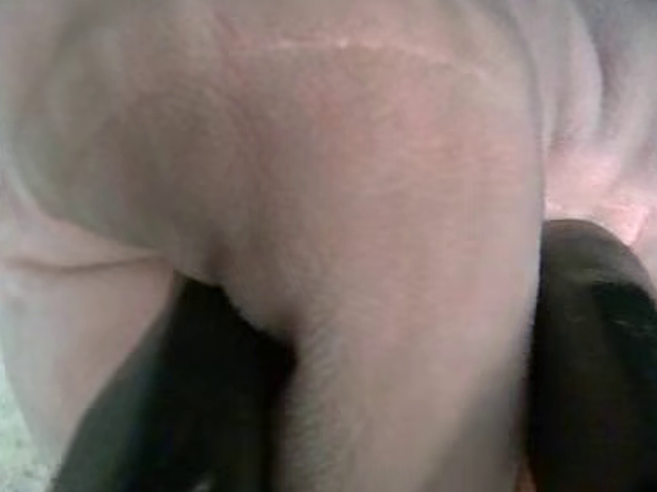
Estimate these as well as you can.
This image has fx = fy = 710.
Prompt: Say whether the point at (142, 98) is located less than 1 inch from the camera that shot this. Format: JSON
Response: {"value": false}

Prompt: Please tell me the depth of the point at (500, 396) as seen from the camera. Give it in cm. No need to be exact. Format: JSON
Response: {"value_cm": 7}

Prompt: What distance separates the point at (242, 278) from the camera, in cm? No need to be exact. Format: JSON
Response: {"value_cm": 6}

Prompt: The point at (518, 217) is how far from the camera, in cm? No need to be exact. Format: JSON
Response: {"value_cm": 6}

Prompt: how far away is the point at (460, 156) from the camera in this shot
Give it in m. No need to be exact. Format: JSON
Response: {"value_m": 0.06}

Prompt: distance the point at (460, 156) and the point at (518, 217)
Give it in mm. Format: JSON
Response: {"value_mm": 9}

